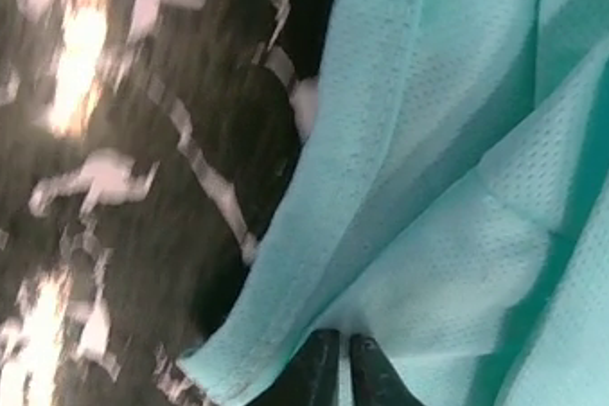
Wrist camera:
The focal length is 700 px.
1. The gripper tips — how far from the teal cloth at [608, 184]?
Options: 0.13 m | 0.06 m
0.06 m
